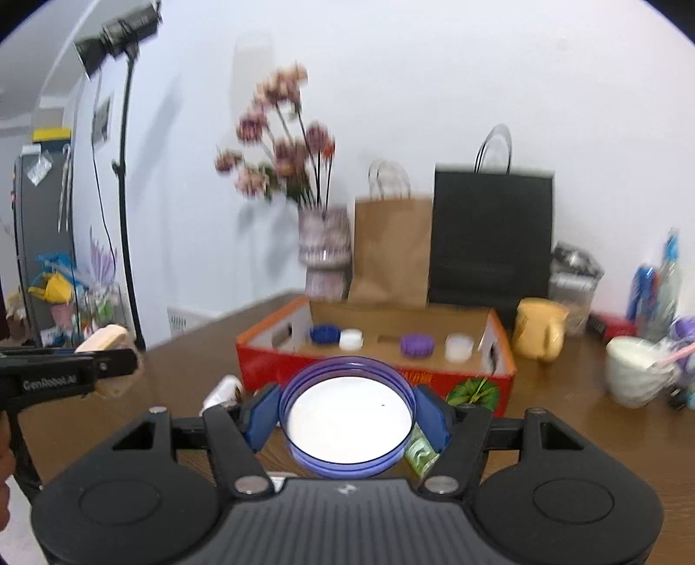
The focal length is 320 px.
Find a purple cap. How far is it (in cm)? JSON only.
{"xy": [413, 344], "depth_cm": 50.0}
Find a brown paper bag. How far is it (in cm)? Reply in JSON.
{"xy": [392, 226], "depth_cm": 72.3}
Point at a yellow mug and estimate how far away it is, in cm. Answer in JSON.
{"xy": [539, 330], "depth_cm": 46.4}
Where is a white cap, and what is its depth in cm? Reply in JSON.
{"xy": [459, 344], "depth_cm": 49.0}
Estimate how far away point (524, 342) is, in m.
0.492
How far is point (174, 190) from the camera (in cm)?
112.5
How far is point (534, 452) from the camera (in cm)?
6.4
